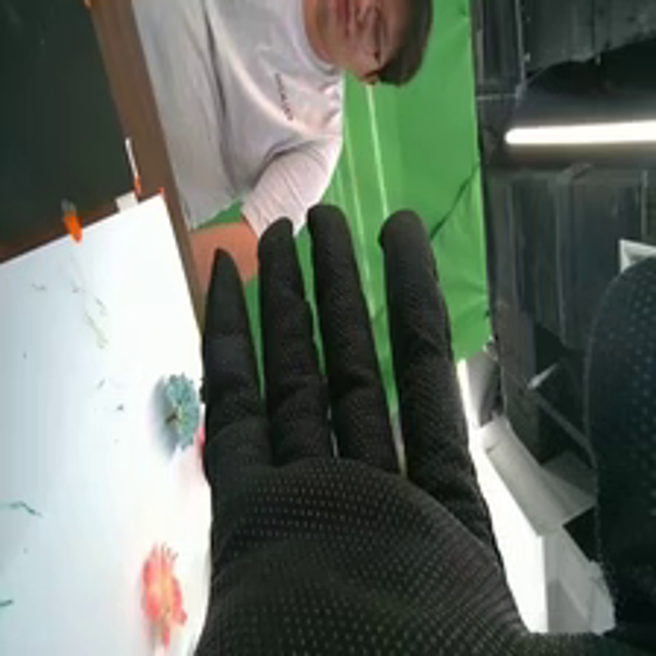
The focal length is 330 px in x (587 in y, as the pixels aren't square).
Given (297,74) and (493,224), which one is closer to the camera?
(297,74)

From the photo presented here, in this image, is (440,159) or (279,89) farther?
(440,159)

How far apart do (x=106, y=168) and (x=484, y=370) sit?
126.02 inches

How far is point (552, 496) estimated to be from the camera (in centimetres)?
262.9

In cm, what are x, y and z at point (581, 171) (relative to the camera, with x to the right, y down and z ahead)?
(141.4, -49.2, 185.1)

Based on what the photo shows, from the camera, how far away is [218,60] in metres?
0.667

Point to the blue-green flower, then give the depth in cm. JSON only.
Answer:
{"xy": [180, 411], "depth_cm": 32.7}

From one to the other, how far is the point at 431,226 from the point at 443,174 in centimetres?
13.1

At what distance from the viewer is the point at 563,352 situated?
89.47 inches

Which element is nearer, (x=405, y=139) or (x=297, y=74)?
(x=297, y=74)

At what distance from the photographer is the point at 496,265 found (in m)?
2.550

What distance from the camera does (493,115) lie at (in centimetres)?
240.1

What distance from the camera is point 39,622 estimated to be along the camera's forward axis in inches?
6.51

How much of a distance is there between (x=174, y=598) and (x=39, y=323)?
0.151 metres

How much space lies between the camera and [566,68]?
1.922 m

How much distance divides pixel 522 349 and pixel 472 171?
4.766 ft

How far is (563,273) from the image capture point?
2.015m

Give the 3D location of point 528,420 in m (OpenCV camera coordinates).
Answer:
(1.695, 0.453, 2.818)
